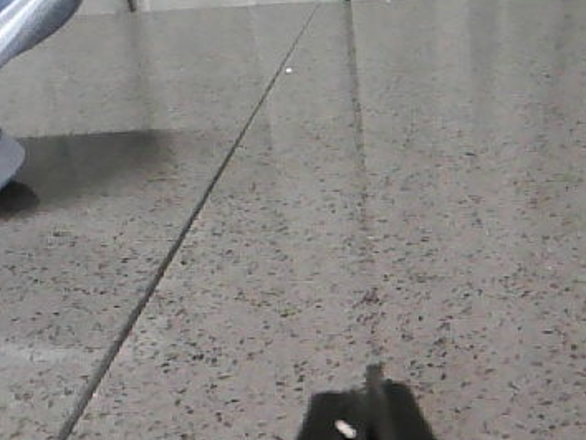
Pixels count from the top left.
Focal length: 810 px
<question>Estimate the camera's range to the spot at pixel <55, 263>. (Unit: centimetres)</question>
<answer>34.1cm</answer>
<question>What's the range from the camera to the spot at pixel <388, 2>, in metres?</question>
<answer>0.700m</answer>
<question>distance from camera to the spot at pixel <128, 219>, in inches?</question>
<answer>14.6in</answer>
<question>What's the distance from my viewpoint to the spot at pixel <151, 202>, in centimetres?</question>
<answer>38.4cm</answer>
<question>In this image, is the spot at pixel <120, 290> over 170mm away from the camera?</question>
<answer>yes</answer>
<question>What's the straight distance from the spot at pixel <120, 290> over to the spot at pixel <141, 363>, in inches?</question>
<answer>2.0in</answer>
